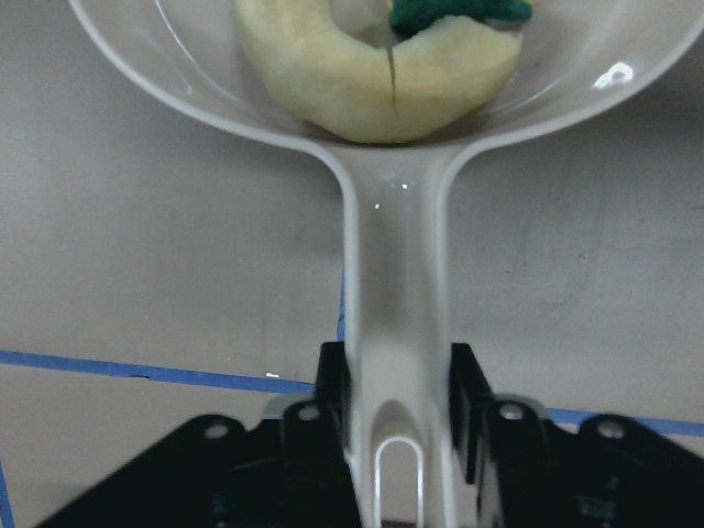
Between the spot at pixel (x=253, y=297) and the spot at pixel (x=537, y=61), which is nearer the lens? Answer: the spot at pixel (x=537, y=61)
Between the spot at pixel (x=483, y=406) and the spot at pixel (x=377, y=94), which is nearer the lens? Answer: the spot at pixel (x=483, y=406)
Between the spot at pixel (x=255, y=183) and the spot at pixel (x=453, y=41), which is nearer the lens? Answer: the spot at pixel (x=453, y=41)
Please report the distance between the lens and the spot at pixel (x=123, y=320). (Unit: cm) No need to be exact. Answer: 30 cm
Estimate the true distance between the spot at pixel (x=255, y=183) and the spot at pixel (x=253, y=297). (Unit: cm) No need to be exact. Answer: 7 cm
